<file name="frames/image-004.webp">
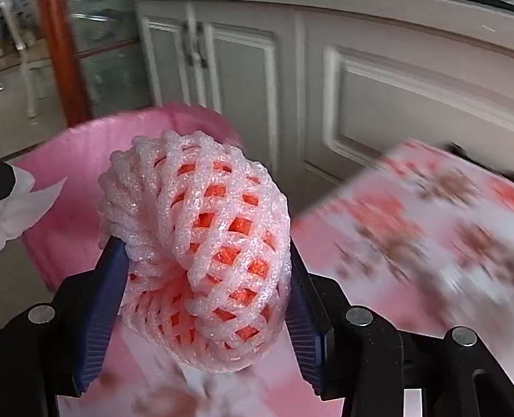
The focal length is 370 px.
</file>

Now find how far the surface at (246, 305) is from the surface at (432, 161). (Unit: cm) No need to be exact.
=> 44
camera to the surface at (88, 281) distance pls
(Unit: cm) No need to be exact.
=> 9
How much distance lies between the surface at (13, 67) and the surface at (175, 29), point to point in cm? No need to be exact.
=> 401
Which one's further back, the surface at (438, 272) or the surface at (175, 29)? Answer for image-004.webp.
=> surface at (175, 29)
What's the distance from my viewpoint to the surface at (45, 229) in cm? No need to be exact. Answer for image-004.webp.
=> 26
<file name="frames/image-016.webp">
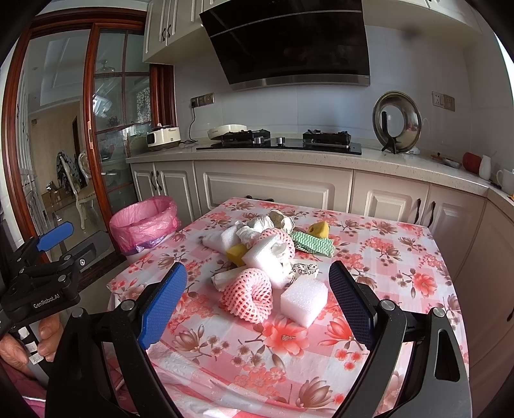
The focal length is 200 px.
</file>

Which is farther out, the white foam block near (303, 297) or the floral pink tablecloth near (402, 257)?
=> floral pink tablecloth
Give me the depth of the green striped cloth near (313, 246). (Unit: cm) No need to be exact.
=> 46
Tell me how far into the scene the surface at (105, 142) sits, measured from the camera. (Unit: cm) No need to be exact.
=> 116
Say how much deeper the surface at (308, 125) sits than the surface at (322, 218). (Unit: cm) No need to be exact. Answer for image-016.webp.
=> 50
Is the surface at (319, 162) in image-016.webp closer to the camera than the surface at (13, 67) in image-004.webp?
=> yes
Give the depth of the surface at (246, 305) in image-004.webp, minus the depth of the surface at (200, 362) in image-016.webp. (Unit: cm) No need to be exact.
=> -14
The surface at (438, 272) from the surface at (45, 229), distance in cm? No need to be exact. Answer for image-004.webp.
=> 34
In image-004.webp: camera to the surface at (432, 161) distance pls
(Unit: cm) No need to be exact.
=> 45
